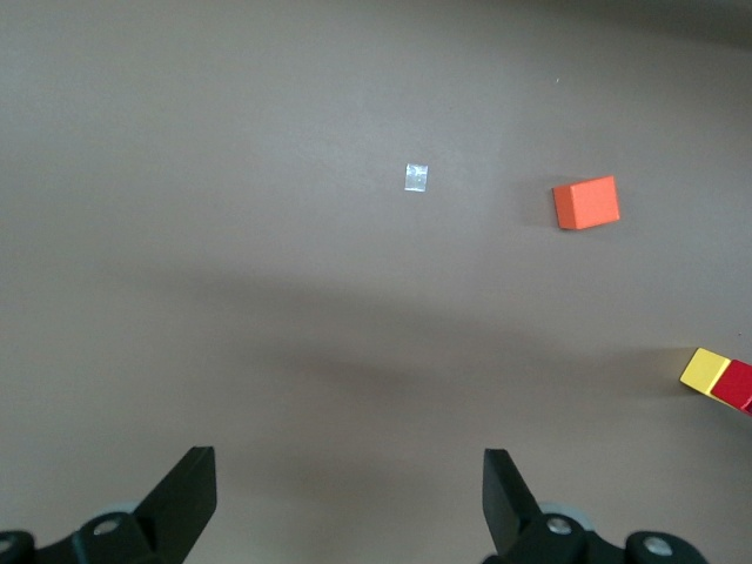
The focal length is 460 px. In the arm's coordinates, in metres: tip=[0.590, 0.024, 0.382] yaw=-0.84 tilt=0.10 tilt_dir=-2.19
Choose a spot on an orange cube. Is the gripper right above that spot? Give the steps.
Orange cube: at (589, 202)
Spot straight below the gripper: (364, 278)
Offset right in the picture ≈ 0.249 m
Offset up in the picture ≈ 0.087 m
Picture right, in the arm's axes = (cos(yaw), sin(yaw)) = (cos(-0.84), sin(-0.84)) = (0.667, -0.745)
Picture up, in the arm's axes = (-sin(yaw), cos(yaw)) = (0.745, 0.667)
Move = offset right · picture right + offset up · picture up = 0.249 · (0.667, -0.745) + 0.087 · (0.745, 0.667) = (0.231, -0.127) m
New position = tip + move = (0.590, 0.024) + (0.231, -0.127) = (0.821, -0.103) m
Length of the move = √(0.231² + (-0.127)²) = 0.264 m
Lined up (within 0.02 m)? 0.264 ≥ 0.02, so no
